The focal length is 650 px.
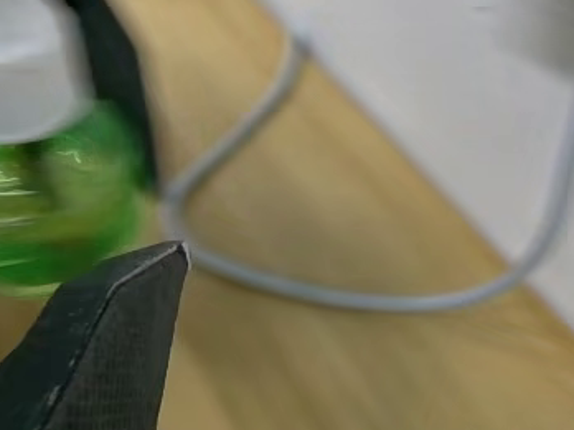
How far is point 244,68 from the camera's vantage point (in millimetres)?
439

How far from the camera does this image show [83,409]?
68mm

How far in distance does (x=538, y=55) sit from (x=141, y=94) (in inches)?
6.45

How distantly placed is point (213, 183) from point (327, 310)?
0.340ft

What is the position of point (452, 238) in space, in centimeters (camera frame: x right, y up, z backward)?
(9.0, -1.3, -34.1)

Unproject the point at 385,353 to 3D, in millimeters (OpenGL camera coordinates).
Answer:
(47, -66, -301)

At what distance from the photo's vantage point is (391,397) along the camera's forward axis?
28.8 cm

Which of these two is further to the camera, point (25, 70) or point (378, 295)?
point (378, 295)

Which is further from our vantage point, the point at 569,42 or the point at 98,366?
the point at 569,42

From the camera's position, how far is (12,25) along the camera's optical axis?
0.122 m

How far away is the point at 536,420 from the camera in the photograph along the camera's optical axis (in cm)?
27.7

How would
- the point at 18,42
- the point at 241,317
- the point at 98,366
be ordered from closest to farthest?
the point at 98,366, the point at 18,42, the point at 241,317

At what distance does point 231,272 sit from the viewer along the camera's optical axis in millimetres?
327

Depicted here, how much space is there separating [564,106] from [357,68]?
0.556 ft

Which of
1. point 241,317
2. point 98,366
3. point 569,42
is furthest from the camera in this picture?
point 241,317

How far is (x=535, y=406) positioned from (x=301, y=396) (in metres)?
0.106

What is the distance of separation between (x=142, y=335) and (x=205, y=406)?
21.6cm

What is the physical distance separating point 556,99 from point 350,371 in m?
0.152

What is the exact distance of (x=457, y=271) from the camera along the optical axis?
0.326 m

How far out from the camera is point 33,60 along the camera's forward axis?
125mm

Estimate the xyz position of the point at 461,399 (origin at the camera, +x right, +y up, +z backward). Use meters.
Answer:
(0.079, -0.084, -0.286)

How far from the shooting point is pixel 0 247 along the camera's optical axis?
0.144 metres

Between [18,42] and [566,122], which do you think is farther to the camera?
[566,122]
